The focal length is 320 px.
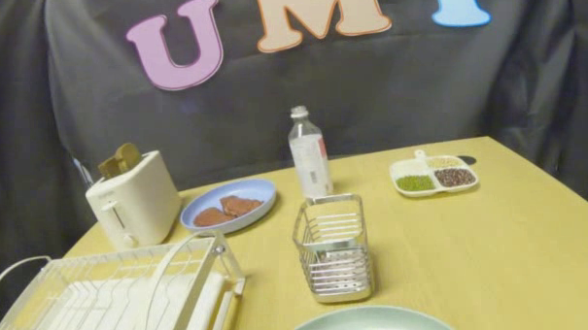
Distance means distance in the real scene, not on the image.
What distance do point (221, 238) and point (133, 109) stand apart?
738 mm

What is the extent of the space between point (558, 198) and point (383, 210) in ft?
1.042

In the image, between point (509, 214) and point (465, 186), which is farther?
point (465, 186)

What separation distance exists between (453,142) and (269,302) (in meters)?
0.662

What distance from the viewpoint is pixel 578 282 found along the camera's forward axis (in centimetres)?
23.4

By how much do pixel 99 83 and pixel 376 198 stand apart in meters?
0.952

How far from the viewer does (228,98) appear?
0.882 m

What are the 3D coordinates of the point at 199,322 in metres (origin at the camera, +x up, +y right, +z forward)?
(-0.208, -0.122, 0.327)

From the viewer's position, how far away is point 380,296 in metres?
0.331

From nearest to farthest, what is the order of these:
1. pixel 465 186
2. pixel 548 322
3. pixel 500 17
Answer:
pixel 548 322
pixel 465 186
pixel 500 17

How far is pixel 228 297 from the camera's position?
0.370m

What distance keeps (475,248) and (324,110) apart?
23.95 inches

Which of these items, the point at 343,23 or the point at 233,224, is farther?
the point at 343,23

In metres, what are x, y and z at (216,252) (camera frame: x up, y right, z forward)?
(-0.119, -0.098, 0.370)

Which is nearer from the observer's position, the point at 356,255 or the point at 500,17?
the point at 356,255

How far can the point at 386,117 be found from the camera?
843 mm

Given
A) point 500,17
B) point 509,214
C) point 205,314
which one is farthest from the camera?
point 500,17

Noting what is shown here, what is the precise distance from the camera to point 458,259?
1.153ft

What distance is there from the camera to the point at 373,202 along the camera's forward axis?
55.8 centimetres

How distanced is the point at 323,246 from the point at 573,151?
0.967 metres

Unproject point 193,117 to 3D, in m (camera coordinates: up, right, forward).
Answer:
(0.168, -0.297, 0.909)

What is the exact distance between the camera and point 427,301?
30.2cm

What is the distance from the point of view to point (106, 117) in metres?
0.921
